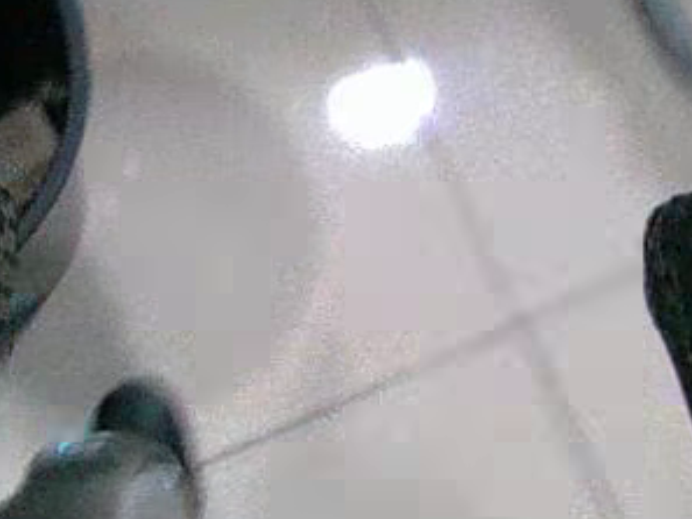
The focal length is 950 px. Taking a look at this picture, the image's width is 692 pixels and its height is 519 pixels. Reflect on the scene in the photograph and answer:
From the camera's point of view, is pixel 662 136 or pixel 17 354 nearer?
pixel 17 354

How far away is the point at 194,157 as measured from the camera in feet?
2.358

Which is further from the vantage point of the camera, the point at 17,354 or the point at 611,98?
the point at 611,98

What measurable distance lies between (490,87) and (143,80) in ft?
0.934

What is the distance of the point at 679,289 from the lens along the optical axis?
100 millimetres

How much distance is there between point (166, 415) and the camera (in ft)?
2.163

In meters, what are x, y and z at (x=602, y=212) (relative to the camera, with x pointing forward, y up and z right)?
(0.776, 0.039, 0.206)

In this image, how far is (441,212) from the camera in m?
0.751

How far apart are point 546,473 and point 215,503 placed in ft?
0.804

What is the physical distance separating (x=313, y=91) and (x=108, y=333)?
0.812ft

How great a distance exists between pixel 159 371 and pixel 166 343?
0.020 metres

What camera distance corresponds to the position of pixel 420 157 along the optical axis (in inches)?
29.73

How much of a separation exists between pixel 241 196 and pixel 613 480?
1.148 ft

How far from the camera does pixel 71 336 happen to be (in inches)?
26.75

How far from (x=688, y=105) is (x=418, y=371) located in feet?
1.074

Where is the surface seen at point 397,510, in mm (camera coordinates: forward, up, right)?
(707, -178, 35)

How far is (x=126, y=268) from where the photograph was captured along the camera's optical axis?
2.279ft

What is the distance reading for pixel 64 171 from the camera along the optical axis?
1.415 ft

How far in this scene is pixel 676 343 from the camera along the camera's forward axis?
0.335ft

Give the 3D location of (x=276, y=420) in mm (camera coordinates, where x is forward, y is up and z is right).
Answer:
(700, -115, -51)
